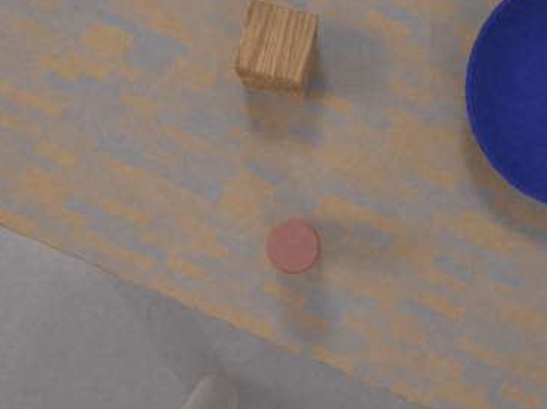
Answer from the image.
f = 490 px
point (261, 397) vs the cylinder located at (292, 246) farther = Point (261, 397)
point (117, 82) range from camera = 31.7 cm
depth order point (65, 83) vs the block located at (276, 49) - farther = Point (65, 83)
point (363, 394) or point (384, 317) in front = Point (384, 317)
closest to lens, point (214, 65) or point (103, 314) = Point (214, 65)
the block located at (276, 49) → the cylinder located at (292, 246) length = 10.8 cm
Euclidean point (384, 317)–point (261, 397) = 78.4 cm
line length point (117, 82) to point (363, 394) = 87.0 cm
